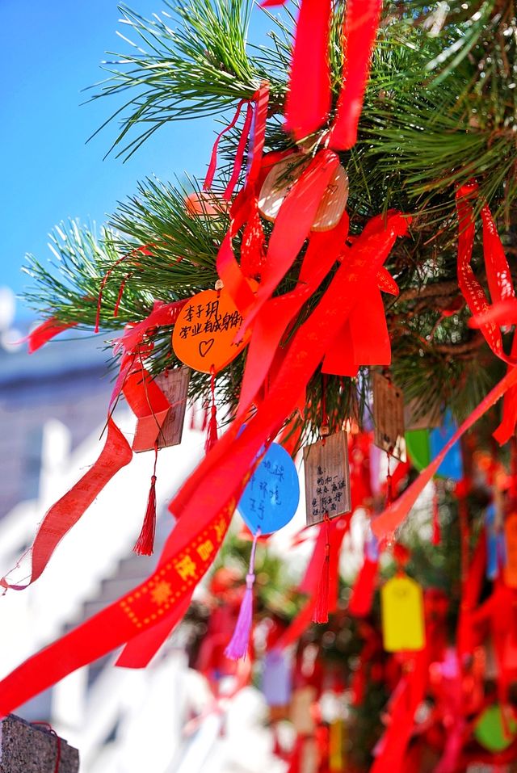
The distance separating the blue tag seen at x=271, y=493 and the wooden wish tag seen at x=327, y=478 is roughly 1.7 inches.
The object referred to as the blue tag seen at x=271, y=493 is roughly 2.4 inches long.
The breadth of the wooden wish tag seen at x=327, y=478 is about 1.2 inches.
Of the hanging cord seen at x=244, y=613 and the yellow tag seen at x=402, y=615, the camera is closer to the hanging cord.
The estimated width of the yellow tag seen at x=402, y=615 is 1.7 inches.
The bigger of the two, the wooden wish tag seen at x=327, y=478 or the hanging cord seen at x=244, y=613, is the hanging cord.
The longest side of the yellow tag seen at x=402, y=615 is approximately 3.1 inches.
